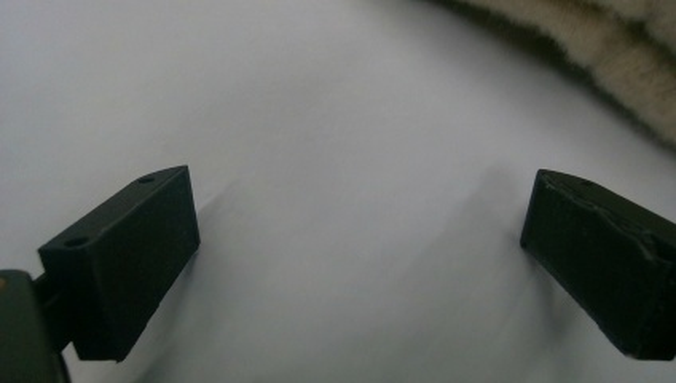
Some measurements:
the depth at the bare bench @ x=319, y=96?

12.1cm.

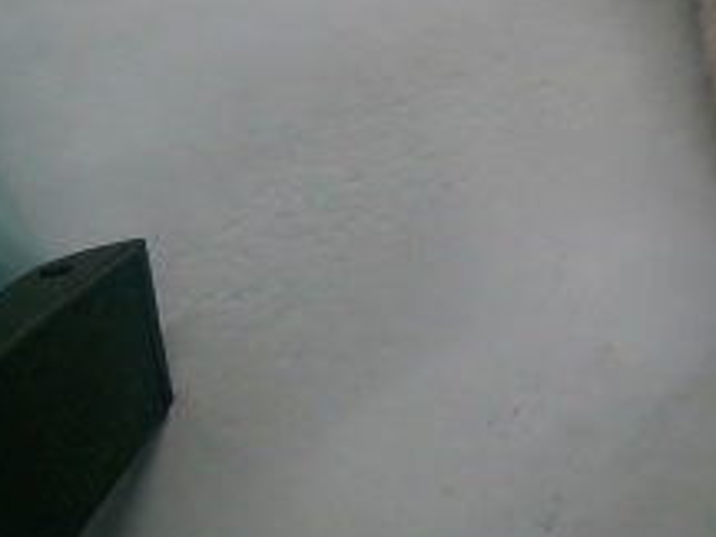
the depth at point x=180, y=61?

12.4cm.

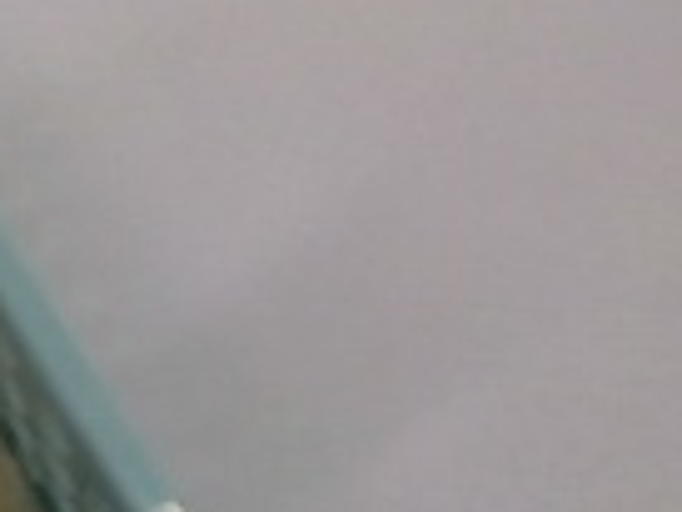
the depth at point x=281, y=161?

25.5cm.

